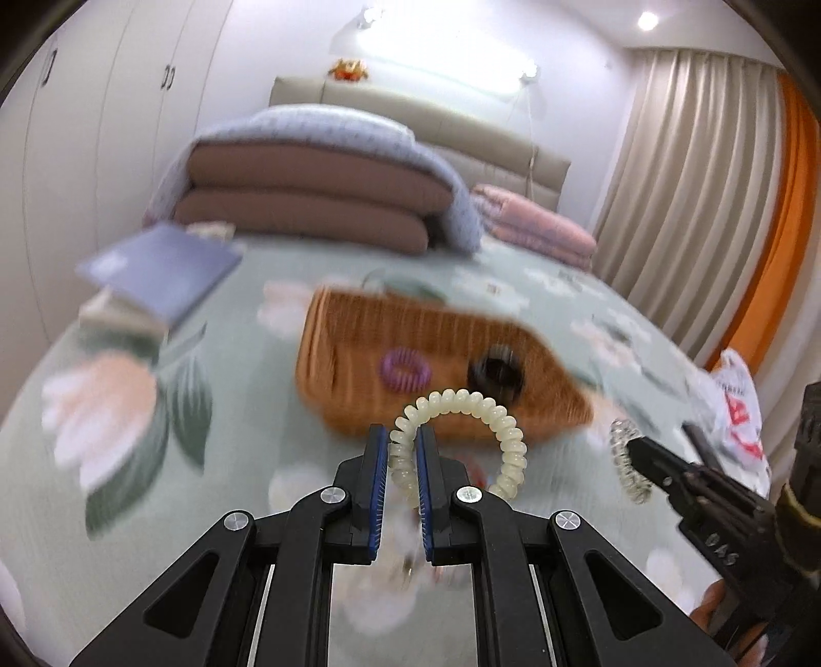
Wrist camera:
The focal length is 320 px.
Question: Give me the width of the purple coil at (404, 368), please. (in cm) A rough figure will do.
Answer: The estimated width of the purple coil at (404, 368) is 5 centimeters.

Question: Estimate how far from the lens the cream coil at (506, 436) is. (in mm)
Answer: Seen from the camera, the cream coil at (506, 436) lies at a depth of 127 millimeters.

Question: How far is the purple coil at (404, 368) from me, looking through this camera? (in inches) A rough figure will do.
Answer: The purple coil at (404, 368) sits 13 inches from the camera.

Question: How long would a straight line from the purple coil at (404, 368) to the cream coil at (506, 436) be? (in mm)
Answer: The Euclidean distance from the purple coil at (404, 368) to the cream coil at (506, 436) measures 197 millimeters.

